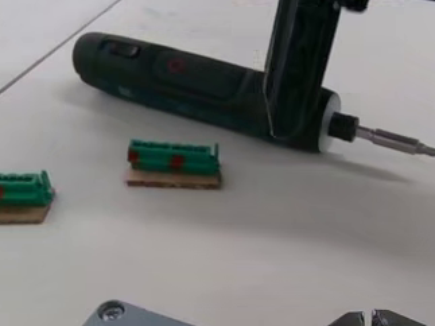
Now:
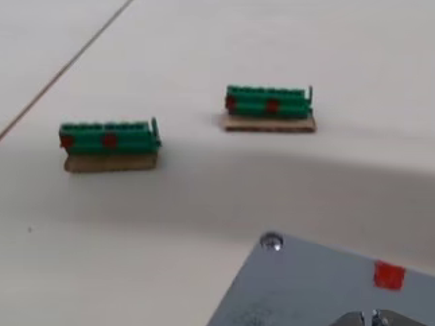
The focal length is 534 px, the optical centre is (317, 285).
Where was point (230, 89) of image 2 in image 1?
[133, 144]
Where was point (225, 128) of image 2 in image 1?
[127, 182]
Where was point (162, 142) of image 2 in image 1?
[56, 194]
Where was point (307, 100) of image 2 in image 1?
[213, 157]
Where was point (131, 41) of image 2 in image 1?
[46, 90]
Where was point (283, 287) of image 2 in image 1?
out of view
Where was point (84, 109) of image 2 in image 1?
out of view
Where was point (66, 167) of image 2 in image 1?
out of view
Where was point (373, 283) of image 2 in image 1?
out of view
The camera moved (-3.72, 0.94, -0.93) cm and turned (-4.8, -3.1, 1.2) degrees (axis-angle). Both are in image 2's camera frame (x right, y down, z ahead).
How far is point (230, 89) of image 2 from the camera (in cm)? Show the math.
Match in image 1: (133, 144)
Lens distortion: small
With the camera's turn undone = (133, 144) rotated by (4.8, 3.1, -1.2) degrees = (157, 102)
Parallax in x = 157 − 230 = -73 px
Pixels from centre = 157 − 317 = -160 px
Depth = (focal length × move right − pixels from centre × move ahead) / parallax = (534 × (-3.72) − (-160) × (-0.93)) / (-73) = (-1986.48 − 148.8) / (-73) = -2135.28 / (-73) = 29.3 cm
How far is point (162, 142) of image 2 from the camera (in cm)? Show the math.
Match in image 1: (56, 194)
Lens distortion: small
With the camera's turn undone = (56, 194) rotated by (4.8, 3.1, -1.2) degrees = (84, 155)
Parallax in x = 84 − 162 = -78 px
Pixels from centre = 84 − 317 = -233 px
Depth = (focal length × move right − pixels from centre × move ahead) / parallax = (534 × (-3.72) − (-233) × (-0.93)) / (-78) = (-1986.48 − 216.69) / (-78) = -2203.17 / (-78) = 28.2 cm
